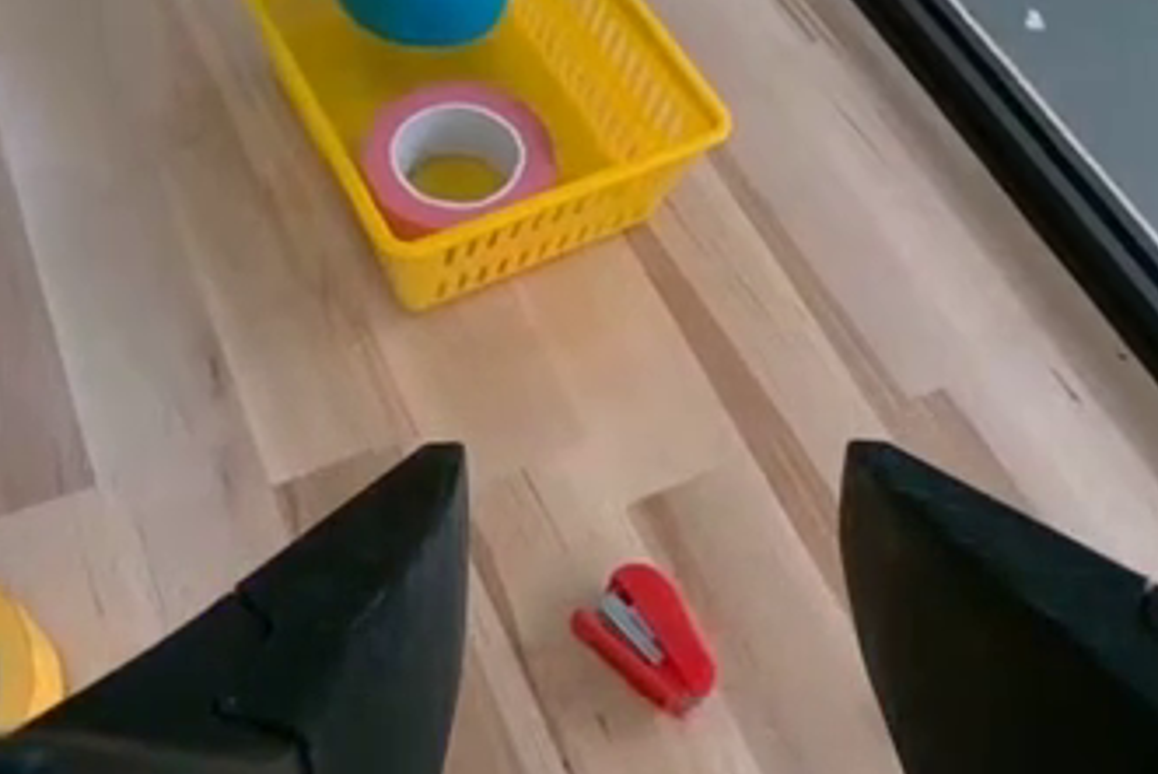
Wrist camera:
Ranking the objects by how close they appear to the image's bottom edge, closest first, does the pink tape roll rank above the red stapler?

no

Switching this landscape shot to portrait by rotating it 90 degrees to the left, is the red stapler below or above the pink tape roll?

above

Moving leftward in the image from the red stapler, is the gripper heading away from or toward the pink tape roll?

toward

